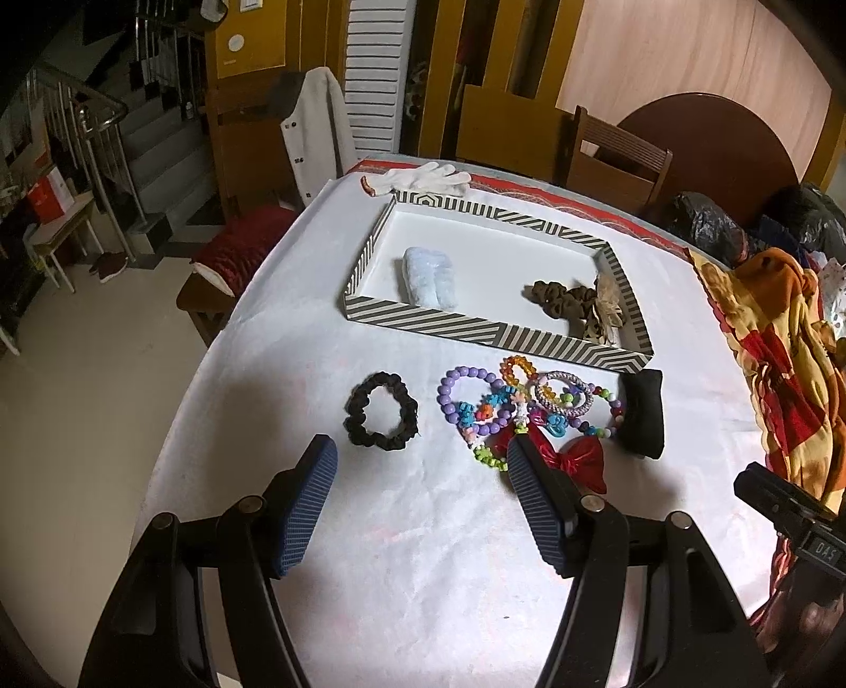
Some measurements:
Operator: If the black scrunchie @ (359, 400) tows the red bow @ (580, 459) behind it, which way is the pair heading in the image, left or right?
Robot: left
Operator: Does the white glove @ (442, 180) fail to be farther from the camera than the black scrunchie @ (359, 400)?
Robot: no
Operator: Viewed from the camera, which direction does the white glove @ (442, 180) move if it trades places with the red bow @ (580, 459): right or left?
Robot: right
